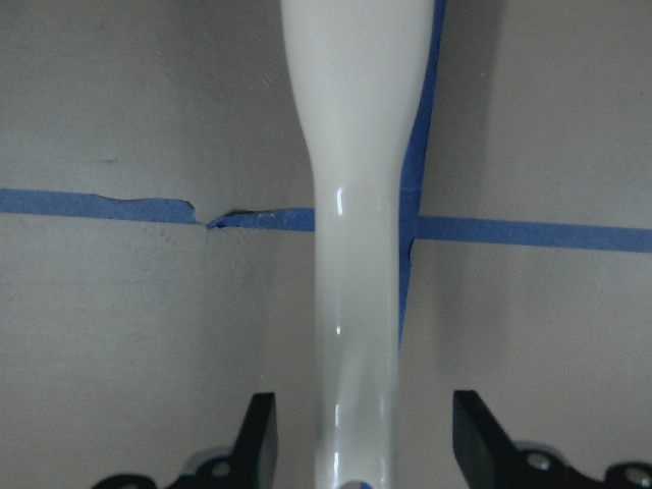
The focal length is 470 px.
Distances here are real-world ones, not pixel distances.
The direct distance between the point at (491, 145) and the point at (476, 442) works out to 10.5 centimeters.
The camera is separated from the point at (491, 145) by 17.6 centimeters.
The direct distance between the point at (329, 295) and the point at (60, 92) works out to 12.8 centimeters.
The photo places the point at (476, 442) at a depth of 12.8 centimeters.
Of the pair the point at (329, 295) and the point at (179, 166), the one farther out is the point at (179, 166).
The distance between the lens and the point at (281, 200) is 18.5 centimeters.
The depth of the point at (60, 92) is 17.1 centimeters.
